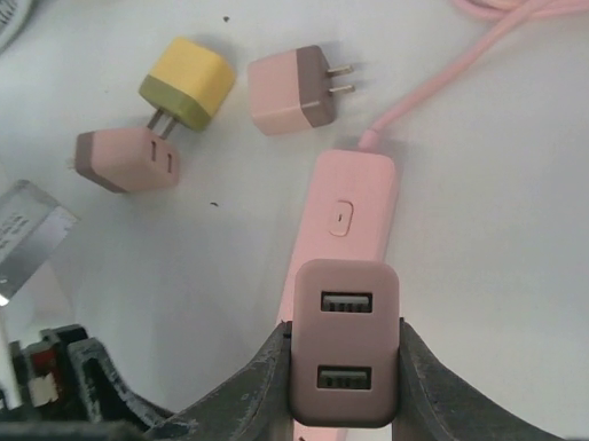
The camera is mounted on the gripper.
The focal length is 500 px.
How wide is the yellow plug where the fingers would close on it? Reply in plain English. For the yellow plug, the width is 44 millimeters.
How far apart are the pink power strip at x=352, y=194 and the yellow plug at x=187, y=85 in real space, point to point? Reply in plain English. The Euclidean distance from the pink power strip at x=352, y=194 to the yellow plug at x=187, y=85 measures 128 millimeters.
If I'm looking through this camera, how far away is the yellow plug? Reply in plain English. The yellow plug lies at roughly 296 millimeters from the camera.
